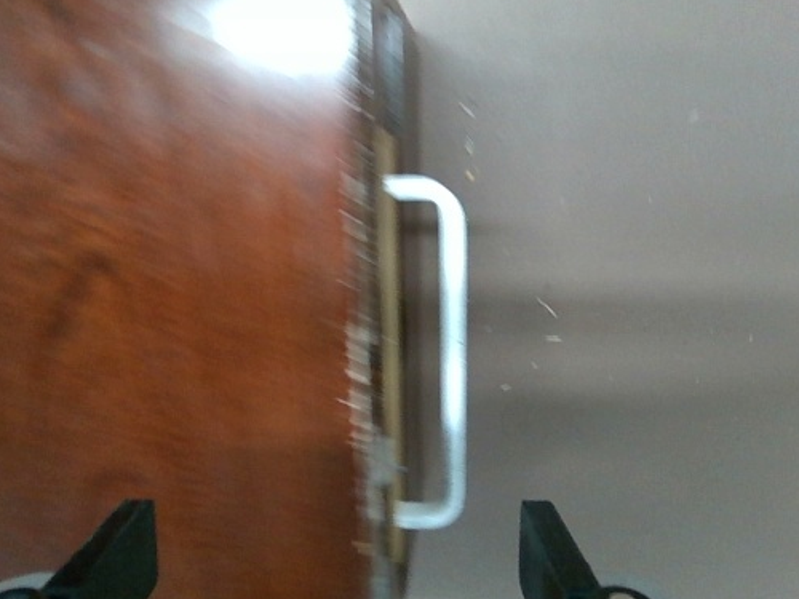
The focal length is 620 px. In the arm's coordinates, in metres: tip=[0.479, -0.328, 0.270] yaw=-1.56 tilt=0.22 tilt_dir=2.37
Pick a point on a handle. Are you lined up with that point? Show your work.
Handle: at (453, 347)
Where the gripper would land: (384, 396)
Error right in the image ≈ 0.025 m
Error up in the image ≈ 0.004 m
Image right, in the arm's axes = (cos(yaw), sin(yaw)) = (cos(-1.56), sin(-1.56)) = (0.011, -1.000)
Image up, in the arm's axes = (-sin(yaw), cos(yaw)) = (1.000, 0.011)
Move = error right × image right + error up × image up = 0.025 × (0.011, -1.000) + 0.004 × (1.000, 0.011) = (0.004, -0.025) m
Target = tip + move = (0.479, -0.328) + (0.004, -0.025) = (0.483, -0.353) m
Length of the move = √(0.004² + (-0.025)²) = 0.025 m
Lined up (within 0.02 m)? 0.025 ≥ 0.02, so no
